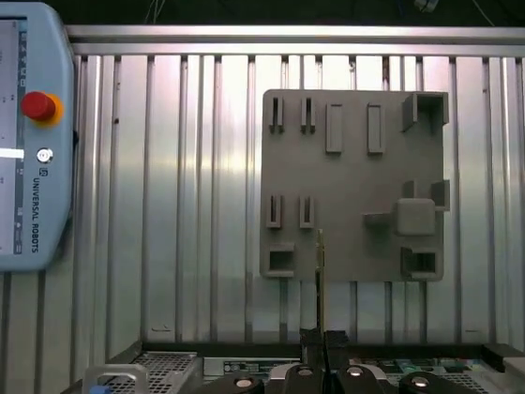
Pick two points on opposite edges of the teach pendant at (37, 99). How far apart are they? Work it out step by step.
Physical size ≈ 29.4 cm
Endpoints: (37, 2), (37, 270)
Apparent size = 270 − 2 = 268 px
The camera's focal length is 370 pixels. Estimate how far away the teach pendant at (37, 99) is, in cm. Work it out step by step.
Depth = focal length × physical size / apparent size = 370 × 29.4 / 268 = 40.6 cm
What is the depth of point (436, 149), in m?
0.425
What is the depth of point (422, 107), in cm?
41.8
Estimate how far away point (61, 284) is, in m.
0.421
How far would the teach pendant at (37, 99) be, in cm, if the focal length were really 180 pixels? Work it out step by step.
Depth = focal length × physical size / apparent size = 180 × 29.4 / 268 = 19.7 cm
